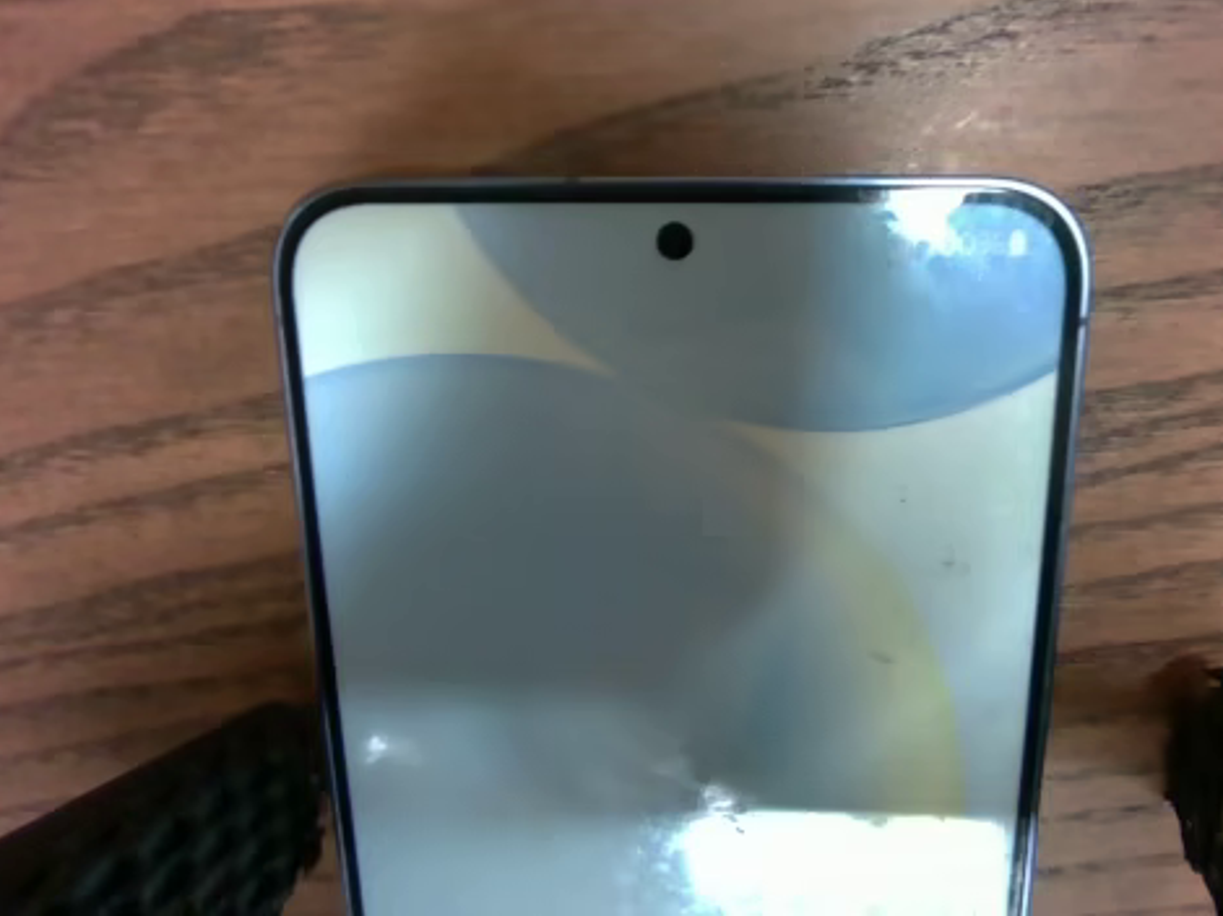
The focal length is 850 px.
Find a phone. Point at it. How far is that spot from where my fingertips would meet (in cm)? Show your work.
Where the fingertips would meet: at (714, 748), depth ~ 9.5 cm
Phone: at (683, 404), depth ~ 8.0 cm
Forward = object depth - fingertip depth = 8.0 - 9.5 = -1.5 cm
Right of the fingertips ~ -0.3 cm
Down from the fingertips ~ -3.8 cm
Distance = sqrt(forward**2 + right**2 + down**2) = sqrt((-1.5)**2 + (-0.3)**2 + (-3.8)**2) = 4.1 cm
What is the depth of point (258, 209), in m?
0.085
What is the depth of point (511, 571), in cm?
8.5
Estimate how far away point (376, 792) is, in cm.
9.0
